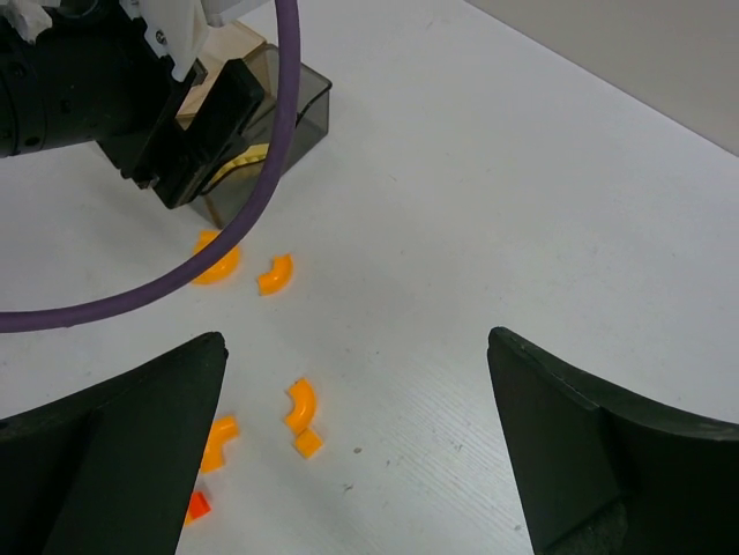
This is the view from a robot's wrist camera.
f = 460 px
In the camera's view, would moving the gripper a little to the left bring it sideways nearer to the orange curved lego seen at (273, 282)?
yes
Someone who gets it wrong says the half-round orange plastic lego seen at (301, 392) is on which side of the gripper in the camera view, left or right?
right
